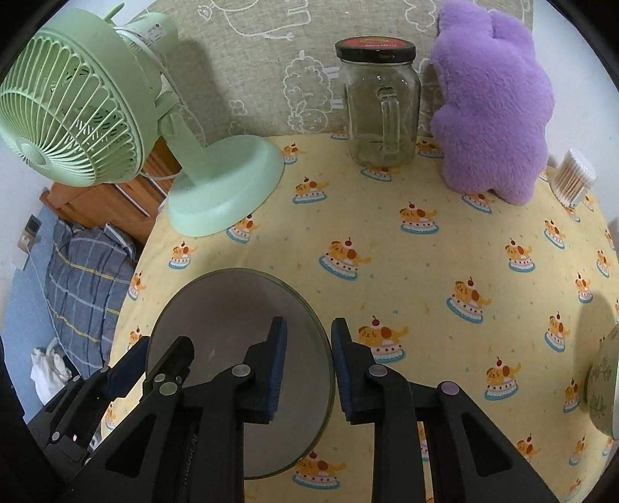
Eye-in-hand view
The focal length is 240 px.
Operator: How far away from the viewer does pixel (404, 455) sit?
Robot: 4.1 centimeters
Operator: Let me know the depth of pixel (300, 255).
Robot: 21.4 centimeters
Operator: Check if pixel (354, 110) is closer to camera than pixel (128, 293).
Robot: yes
